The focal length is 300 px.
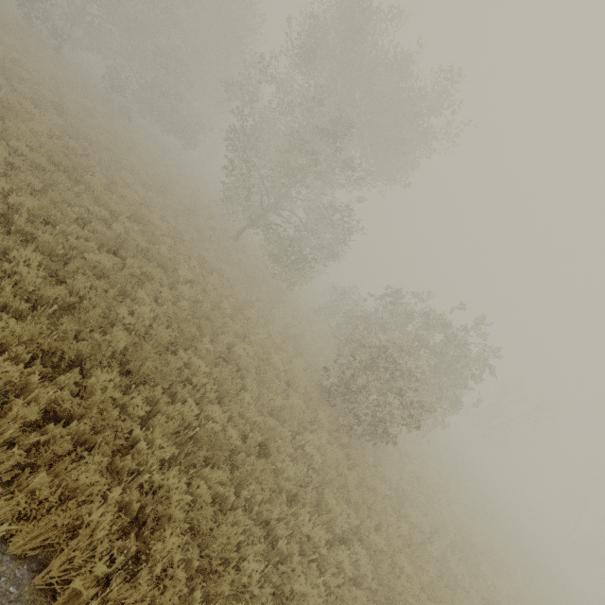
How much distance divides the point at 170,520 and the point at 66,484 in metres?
1.50

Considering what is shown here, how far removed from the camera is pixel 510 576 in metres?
13.7

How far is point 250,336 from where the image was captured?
36.6ft

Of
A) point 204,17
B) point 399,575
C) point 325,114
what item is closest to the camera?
point 399,575

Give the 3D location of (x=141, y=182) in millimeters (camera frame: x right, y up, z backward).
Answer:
(-8304, 6161, -15586)

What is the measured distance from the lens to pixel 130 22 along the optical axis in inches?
909

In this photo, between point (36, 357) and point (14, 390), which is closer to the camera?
point (14, 390)

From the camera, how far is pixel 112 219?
31.0ft

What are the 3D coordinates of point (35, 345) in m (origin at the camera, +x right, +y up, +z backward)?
(-3.98, -0.64, -4.50)

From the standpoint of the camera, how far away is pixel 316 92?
17.5m

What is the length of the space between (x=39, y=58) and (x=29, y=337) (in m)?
24.9

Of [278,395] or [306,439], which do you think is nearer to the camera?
[306,439]

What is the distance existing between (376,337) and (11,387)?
1559 centimetres

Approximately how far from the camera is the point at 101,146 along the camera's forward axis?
15.4 metres

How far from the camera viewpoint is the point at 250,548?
190 inches

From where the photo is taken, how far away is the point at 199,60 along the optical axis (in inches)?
1035

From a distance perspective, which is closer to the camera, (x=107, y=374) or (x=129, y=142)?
(x=107, y=374)

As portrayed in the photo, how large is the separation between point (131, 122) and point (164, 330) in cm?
2947

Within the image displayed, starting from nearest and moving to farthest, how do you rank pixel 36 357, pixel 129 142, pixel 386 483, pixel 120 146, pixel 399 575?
pixel 36 357 → pixel 399 575 → pixel 386 483 → pixel 120 146 → pixel 129 142

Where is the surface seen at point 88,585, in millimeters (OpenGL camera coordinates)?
(-2193, -2899, -3098)

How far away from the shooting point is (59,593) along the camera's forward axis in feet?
9.87

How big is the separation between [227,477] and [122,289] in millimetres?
5193
